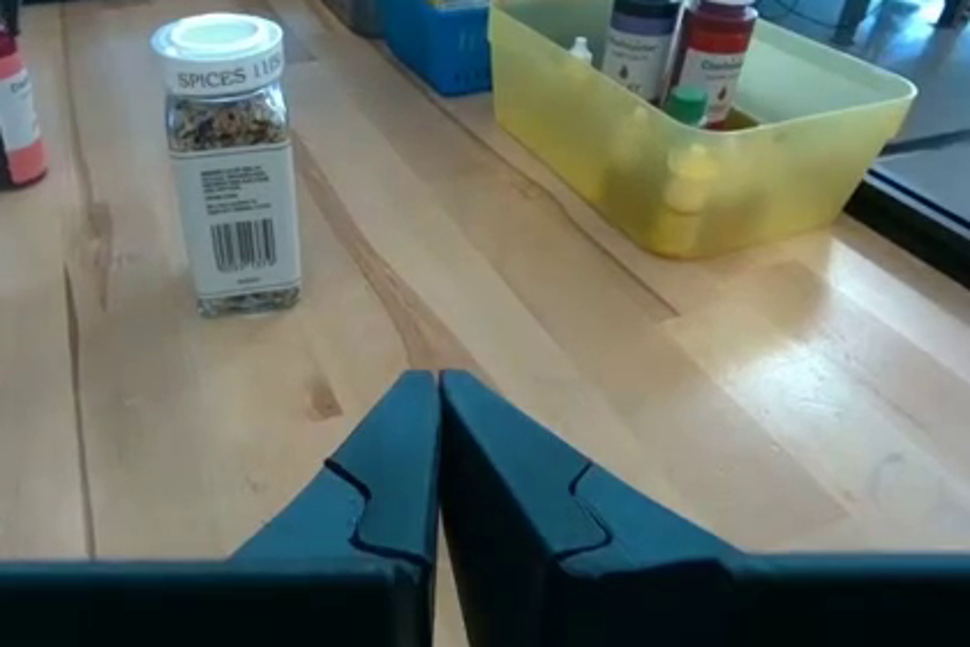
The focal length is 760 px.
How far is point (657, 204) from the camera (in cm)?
32.4
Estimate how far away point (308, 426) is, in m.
0.26
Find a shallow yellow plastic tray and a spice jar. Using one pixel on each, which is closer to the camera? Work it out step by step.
Shallow yellow plastic tray: pixel (710, 192), depth ~ 30.9 cm
Spice jar: pixel (222, 56), depth ~ 24.2 cm
Comparison: 24.2 < 30.9
Closer to the camera: spice jar
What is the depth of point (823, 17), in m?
2.75
